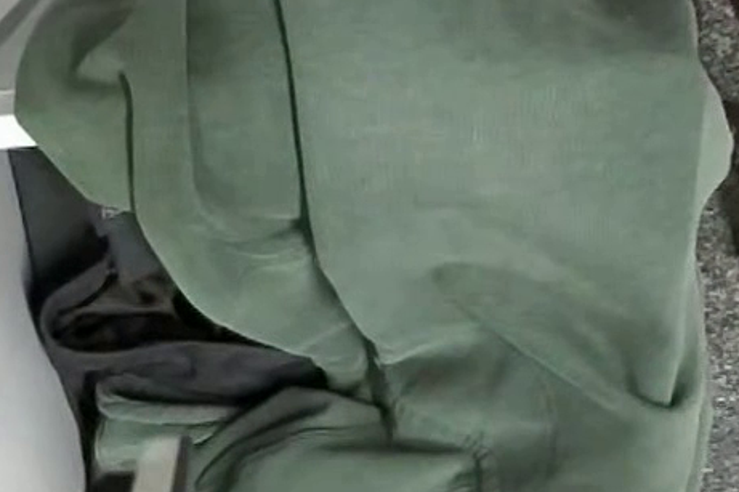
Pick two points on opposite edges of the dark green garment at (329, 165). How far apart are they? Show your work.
Physical size ~ 29.4 cm
Edges: (31, 134), (702, 204)
Apparent size = sqrt((702 - 31)**2 + (204 - 134)**2) = 675 px
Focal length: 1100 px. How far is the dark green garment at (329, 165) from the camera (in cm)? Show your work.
Depth = focal length * physical size / apparent size = 1100 * 29.4 / 675 = 47.9 cm
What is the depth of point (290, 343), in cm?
63.1
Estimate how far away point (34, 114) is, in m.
0.465
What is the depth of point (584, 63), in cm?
44.8
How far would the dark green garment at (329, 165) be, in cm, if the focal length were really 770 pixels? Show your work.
Depth = focal length * physical size / apparent size = 770 * 29.4 / 675 = 33.5 cm
